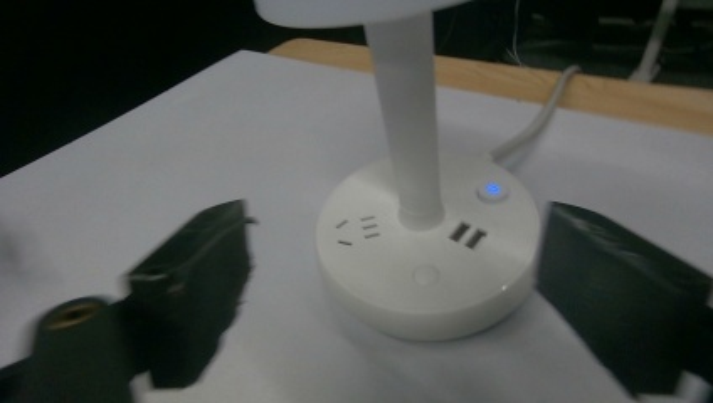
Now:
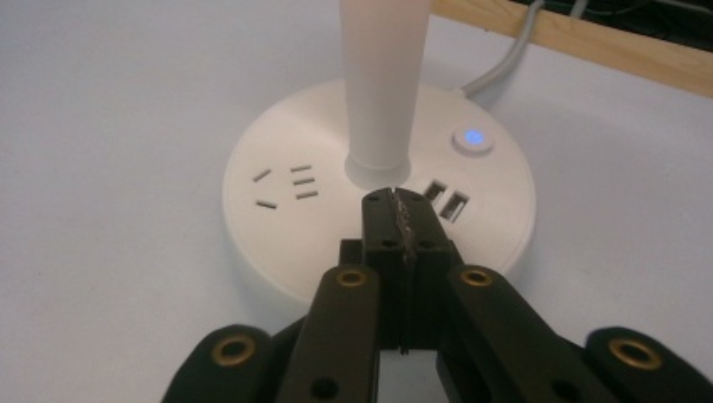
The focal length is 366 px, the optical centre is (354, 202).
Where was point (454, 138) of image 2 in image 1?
[478, 191]
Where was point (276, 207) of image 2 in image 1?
[352, 244]
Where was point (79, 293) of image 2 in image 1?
hidden
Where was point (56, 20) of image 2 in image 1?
[201, 128]
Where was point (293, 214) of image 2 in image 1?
[363, 248]
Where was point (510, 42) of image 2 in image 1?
[538, 109]
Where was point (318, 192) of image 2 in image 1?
[380, 233]
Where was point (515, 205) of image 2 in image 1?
[523, 236]
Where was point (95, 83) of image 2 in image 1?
[227, 169]
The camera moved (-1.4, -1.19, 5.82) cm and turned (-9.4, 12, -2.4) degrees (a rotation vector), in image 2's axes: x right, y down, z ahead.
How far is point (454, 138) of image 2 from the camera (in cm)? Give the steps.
In image 1: (478, 191)
Lens distortion: small
With the camera's turn undone = (478, 191) rotated by (9.4, -12, 2.4) degrees = (400, 135)
Shift in x = 400 - 454 = -54 px
Pixels from centre = 400 - 354 = 46 px
Depth = (focal length × move right - pixels from centre × move ahead) / shift = (366 × (-1.4) - 46 × 5.82) / (-54) = (-512.4 - 267.72) / (-54) = -780.12 / (-54) = 14.4 cm
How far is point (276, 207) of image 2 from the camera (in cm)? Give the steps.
In image 1: (352, 244)
Lens distortion: small
With the camera's turn undone = (352, 244) rotated by (9.4, -12, 2.4) degrees = (274, 182)
Shift in y = 182 - 207 = -25 px
Pixels from centre = 182 - 202 = -20 px
Depth = (focal length × move down - pixels from centre × move ahead) / shift = (366 × (-1.19) - (-20) × 5.82) / (-25) = (-435.54 - (-116.4)) / (-25) = -319.14 / (-25) = 12.8 cm
